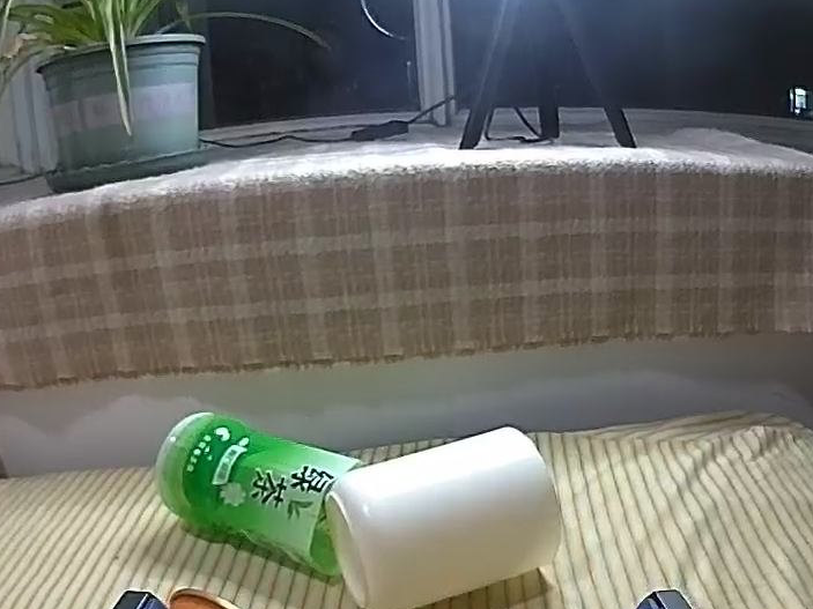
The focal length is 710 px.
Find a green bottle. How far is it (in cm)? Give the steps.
Position in the image: (227, 478)
Edges: (240, 538), (273, 437)
Size in the image = sqrt((273 - 240)^2 + (538 - 437)^2) = 106 px
Actual size ≈ 5.7 cm
Depth = focal length * actual size / size in the image = 710 * 5.7 / 106 = 38.2 cm
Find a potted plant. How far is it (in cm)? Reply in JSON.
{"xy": [111, 51], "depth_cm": 42.6}
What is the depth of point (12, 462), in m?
0.509
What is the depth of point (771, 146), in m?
0.491
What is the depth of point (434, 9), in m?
1.036
